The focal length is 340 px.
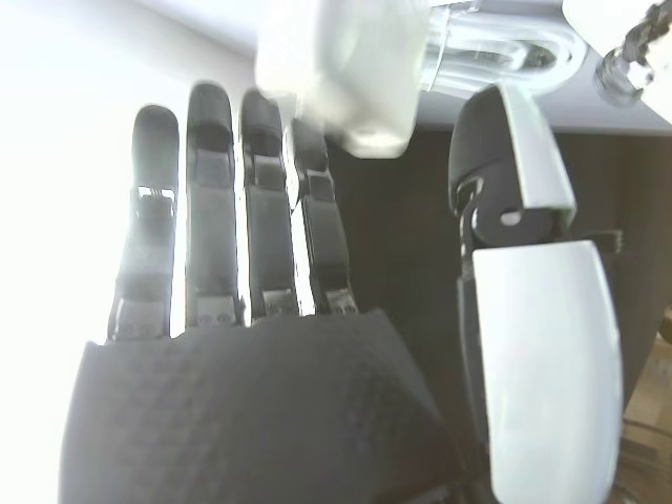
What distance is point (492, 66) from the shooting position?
235mm

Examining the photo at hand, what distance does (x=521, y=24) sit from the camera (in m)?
0.198

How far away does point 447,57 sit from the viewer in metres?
0.229
